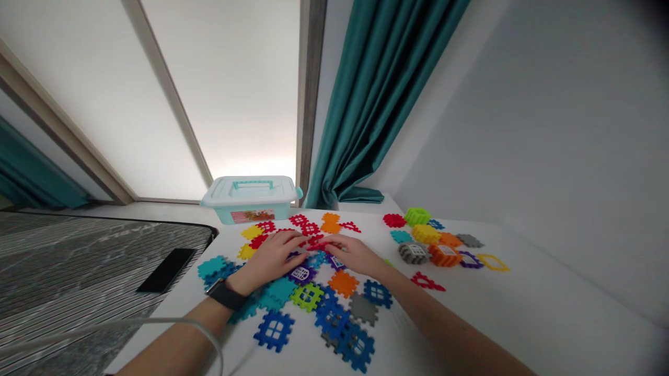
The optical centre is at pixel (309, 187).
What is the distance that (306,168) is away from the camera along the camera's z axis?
1.119 meters

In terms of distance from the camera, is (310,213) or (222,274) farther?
(310,213)

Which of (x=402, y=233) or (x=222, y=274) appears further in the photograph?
(x=402, y=233)

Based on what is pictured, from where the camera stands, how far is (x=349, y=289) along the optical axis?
331 millimetres

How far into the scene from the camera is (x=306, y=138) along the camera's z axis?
38.20 inches

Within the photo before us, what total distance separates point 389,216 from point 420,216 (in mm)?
85

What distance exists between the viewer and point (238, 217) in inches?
18.48

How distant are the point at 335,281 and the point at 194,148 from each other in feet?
4.341

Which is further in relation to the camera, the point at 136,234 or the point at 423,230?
the point at 136,234

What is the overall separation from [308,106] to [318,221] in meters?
0.777

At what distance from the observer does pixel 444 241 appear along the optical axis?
0.459 metres

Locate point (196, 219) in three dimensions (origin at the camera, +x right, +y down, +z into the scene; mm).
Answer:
(-899, 336, 1299)

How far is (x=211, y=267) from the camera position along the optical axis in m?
0.350

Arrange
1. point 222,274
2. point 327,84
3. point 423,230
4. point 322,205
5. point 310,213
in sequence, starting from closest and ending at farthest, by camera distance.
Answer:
point 222,274 < point 423,230 < point 310,213 < point 327,84 < point 322,205

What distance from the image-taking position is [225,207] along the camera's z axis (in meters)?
0.432

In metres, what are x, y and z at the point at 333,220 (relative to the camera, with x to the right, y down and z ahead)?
(0.079, 0.141, 0.525)

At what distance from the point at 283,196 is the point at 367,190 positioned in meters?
0.842

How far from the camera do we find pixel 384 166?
1087mm

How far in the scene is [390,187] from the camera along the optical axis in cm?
117.7

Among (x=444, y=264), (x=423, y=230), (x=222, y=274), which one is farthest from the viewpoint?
(x=423, y=230)

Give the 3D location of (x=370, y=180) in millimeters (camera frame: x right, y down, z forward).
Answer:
(435, -64, 1163)

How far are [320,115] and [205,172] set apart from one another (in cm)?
101.9

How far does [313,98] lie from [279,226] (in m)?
0.833
